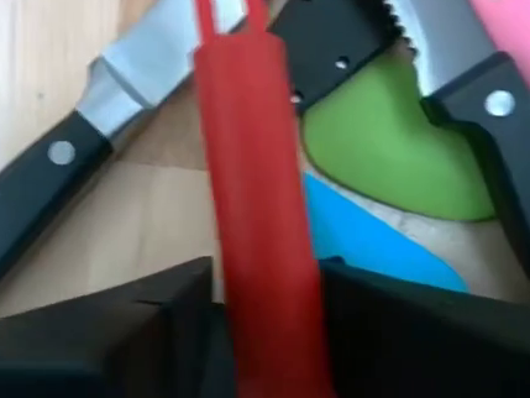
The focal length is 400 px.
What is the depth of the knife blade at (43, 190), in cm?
10.6
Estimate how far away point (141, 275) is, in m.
0.117
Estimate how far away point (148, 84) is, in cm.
10.8
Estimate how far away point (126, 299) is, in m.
0.064
